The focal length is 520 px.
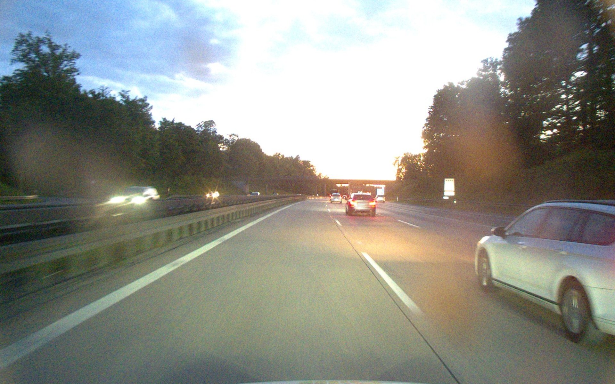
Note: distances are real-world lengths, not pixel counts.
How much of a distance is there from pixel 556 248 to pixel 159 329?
4.59 m

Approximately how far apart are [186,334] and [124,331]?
0.67m

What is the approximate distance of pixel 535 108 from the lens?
57.3 m

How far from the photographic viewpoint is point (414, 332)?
5629 mm

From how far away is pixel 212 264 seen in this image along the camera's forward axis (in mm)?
10509

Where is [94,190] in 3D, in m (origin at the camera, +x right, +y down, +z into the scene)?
(-32.95, 0.18, 78.28)

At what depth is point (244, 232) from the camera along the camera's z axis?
18506mm

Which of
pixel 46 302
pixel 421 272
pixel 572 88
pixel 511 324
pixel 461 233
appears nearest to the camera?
pixel 511 324

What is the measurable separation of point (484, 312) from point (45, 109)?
3320 inches

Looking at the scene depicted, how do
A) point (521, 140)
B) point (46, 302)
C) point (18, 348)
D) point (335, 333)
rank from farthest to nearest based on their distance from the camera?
point (521, 140) → point (46, 302) → point (335, 333) → point (18, 348)

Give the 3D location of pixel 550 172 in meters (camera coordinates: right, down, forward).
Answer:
(22.44, -1.48, 48.77)

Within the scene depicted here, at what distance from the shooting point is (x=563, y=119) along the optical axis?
183ft

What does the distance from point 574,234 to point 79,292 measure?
6669 mm

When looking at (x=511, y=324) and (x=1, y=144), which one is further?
(x=1, y=144)

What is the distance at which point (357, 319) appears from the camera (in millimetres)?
6134

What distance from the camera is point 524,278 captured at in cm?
685

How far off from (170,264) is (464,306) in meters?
6.03

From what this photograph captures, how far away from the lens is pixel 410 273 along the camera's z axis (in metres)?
9.76

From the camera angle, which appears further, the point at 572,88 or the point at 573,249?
the point at 572,88

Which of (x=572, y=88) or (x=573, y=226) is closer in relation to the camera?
(x=573, y=226)

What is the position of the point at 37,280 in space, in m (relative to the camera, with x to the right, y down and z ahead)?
(-4.78, 1.52, 9.01)

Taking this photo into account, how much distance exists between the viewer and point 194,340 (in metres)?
5.26

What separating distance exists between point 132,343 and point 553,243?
487 cm
